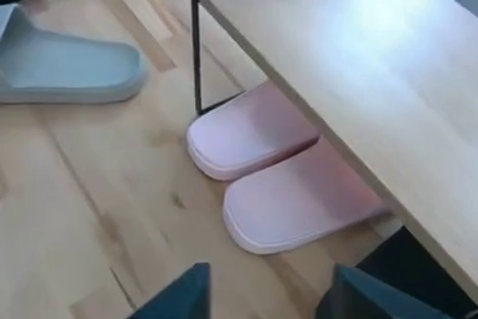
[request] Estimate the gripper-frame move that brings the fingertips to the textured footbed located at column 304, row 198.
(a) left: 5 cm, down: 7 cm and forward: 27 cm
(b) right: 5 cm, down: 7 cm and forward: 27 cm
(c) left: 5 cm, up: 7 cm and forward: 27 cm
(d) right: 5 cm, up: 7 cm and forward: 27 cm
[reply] b
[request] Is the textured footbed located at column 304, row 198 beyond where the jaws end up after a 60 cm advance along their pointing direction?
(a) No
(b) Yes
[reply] a
